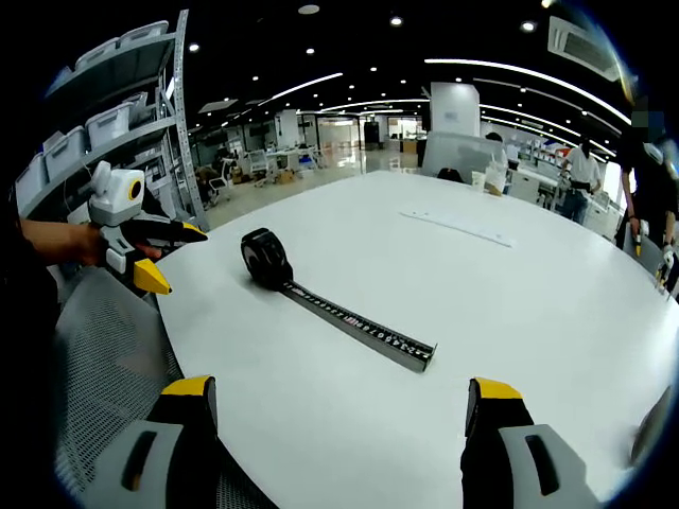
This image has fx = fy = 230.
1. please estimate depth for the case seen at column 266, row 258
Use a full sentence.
Relative to the camera, the case seen at column 266, row 258 sits at a depth of 12.2 in.
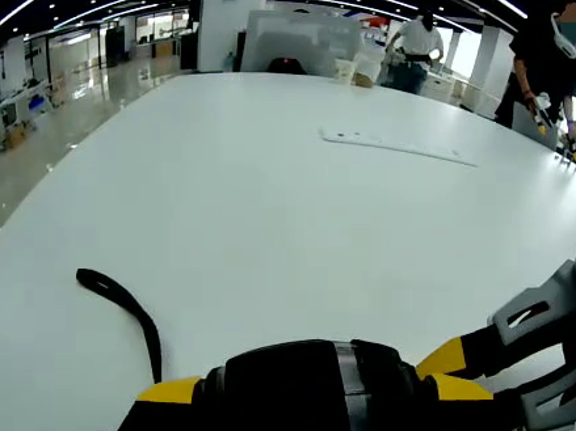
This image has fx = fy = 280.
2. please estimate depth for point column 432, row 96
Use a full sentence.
Relative to the camera, point column 432, row 96 sits at a depth of 107.7 in.
